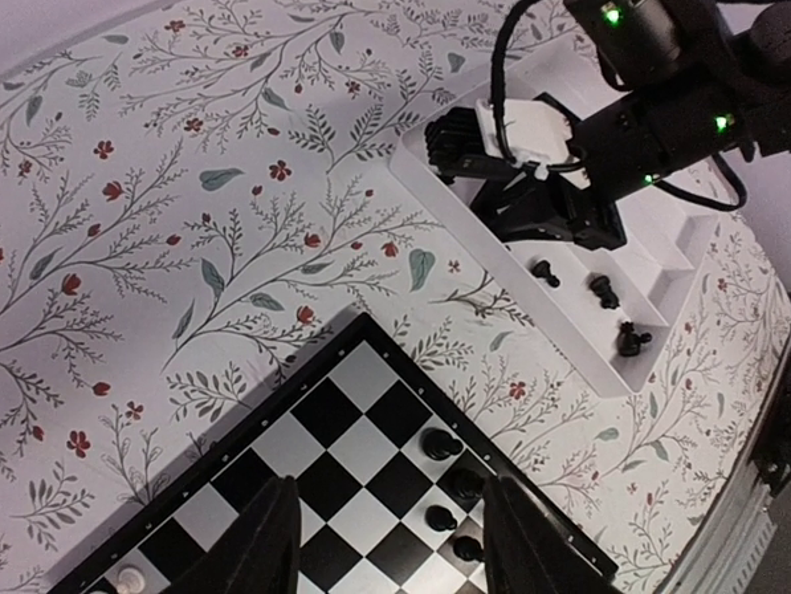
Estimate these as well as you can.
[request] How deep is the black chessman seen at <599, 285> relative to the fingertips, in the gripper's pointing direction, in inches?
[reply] 9.8in
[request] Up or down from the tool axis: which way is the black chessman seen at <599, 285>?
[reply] down
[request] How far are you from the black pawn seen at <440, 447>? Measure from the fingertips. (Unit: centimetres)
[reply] 18.1cm
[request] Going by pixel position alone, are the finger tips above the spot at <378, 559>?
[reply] yes
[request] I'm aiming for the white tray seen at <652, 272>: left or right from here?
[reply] right
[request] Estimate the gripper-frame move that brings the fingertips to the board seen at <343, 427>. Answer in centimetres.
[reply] left by 2.9cm, down by 10.8cm, forward by 12.9cm
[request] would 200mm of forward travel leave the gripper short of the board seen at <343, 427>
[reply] no
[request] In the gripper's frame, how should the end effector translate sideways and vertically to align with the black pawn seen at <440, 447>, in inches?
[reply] right by 1.2in, down by 4.9in
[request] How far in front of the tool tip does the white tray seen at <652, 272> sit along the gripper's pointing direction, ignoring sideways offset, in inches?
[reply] 11.1in
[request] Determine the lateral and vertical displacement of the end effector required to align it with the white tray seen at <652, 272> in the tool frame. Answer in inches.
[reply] right by 9.8in, down by 3.2in
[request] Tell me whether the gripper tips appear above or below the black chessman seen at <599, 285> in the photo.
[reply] below
